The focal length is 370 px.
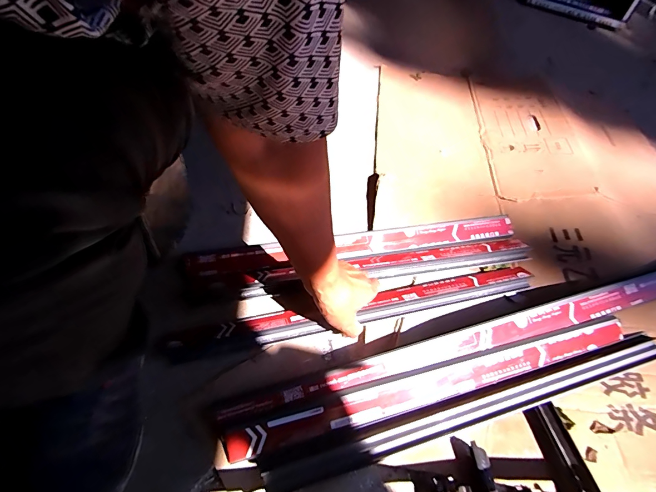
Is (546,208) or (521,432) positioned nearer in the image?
(521,432)

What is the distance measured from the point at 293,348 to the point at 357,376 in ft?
0.35

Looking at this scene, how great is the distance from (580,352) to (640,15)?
246.1 cm

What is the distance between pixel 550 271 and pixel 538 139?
42.3cm

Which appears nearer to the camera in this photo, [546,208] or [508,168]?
[546,208]

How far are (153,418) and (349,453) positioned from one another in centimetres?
24.9

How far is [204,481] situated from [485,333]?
0.43 metres

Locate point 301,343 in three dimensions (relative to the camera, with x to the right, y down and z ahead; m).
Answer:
(-0.039, 0.148, 0.559)

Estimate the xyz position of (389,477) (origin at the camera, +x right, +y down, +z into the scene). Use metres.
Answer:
(0.079, 0.296, 0.466)

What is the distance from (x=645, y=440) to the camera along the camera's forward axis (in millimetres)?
496

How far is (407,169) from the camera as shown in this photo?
2.897ft

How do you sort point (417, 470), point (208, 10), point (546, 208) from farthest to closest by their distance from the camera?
1. point (546, 208)
2. point (417, 470)
3. point (208, 10)

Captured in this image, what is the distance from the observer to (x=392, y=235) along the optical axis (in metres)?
0.69

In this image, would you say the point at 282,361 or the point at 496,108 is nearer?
the point at 282,361

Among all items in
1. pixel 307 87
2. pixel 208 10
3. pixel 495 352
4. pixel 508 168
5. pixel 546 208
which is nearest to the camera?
pixel 208 10

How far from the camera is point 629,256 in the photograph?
2.278ft

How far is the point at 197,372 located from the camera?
507mm

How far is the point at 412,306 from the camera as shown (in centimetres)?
61.0

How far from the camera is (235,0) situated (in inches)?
6.66

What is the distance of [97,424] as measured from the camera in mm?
433

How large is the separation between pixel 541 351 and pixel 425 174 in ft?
1.55

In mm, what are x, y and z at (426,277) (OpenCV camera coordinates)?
(182, 59, 675)

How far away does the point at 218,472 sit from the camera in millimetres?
446
